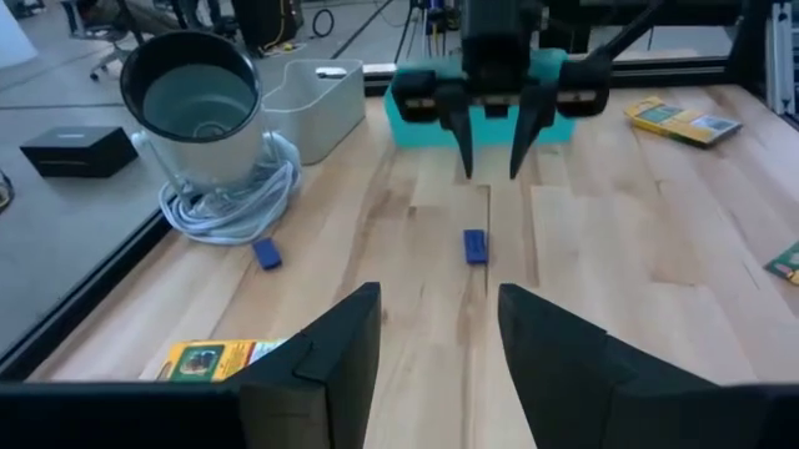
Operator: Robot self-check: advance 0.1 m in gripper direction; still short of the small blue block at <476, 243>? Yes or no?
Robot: yes
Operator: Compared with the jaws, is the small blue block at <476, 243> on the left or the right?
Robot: right
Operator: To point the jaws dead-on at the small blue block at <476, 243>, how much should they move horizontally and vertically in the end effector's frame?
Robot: right by 0.058 m and down by 0.091 m
